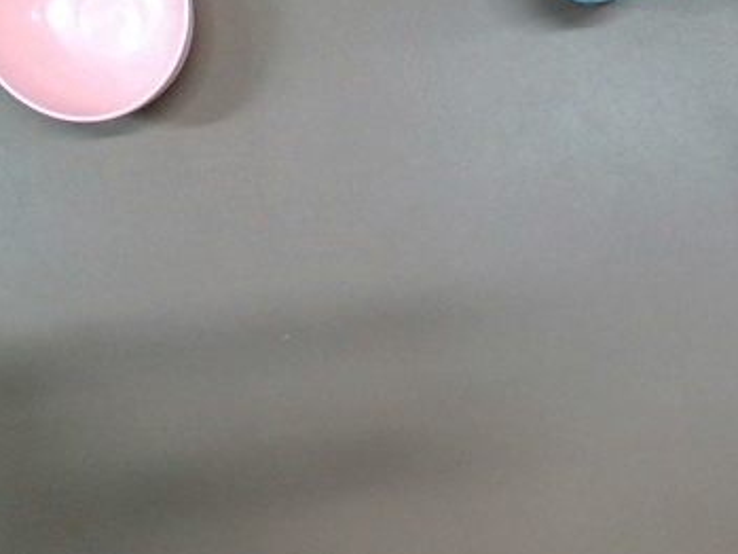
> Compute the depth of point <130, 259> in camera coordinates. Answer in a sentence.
Point <130, 259> has a depth from the camera of 591 millimetres.
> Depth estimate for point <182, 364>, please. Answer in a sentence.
From the viewpoint of this photo, point <182, 364> is 594 millimetres away.
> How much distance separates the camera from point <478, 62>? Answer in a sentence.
By my estimate, point <478, 62> is 544 millimetres from the camera.
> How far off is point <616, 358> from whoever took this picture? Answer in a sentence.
In this image, the depth of point <616, 358> is roughly 550 millimetres.
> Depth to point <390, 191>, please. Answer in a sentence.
Point <390, 191> sits 560 millimetres from the camera.
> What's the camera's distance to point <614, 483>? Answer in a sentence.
The camera is separated from point <614, 483> by 559 millimetres.
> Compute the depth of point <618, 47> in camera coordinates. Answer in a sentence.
Point <618, 47> has a depth from the camera of 530 millimetres.
